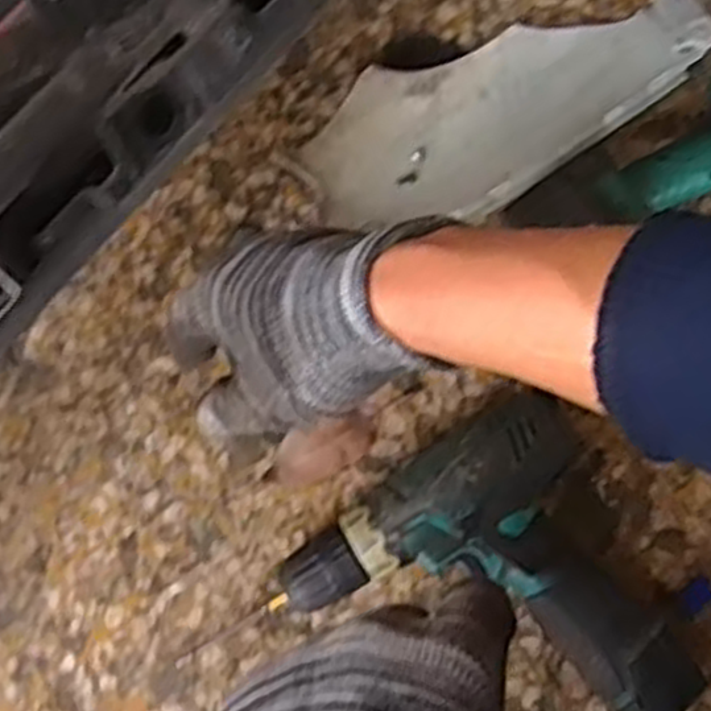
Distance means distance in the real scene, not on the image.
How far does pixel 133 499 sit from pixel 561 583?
0.270 meters

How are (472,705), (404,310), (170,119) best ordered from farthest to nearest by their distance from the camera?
(170,119) → (404,310) → (472,705)

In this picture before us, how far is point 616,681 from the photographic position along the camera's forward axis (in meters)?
0.551

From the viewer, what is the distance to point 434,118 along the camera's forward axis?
694mm

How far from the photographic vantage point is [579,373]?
1.034 ft

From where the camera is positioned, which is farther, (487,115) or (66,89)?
(487,115)

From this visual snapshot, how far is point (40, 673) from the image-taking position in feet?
2.038

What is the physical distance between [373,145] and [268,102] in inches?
3.47

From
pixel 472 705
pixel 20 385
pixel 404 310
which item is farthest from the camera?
pixel 20 385

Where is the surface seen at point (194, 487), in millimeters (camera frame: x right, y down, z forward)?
(-101, 82, 643)

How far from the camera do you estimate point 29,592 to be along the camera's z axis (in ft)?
2.080

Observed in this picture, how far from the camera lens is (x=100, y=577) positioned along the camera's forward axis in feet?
2.078

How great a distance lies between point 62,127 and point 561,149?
36.0 cm

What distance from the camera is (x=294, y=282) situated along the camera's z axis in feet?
1.208

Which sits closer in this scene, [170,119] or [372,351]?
[372,351]

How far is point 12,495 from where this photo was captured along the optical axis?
2.133 feet

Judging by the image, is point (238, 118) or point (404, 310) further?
point (238, 118)

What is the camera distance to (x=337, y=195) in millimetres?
675

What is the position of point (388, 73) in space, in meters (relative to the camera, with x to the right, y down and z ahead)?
(0.023, -0.196, 0.683)

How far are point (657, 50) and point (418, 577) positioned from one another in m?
0.371

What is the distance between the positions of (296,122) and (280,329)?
0.375m

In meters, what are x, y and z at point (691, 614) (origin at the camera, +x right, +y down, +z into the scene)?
(0.204, 0.155, 0.602)

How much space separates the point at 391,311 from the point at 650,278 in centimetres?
9.1
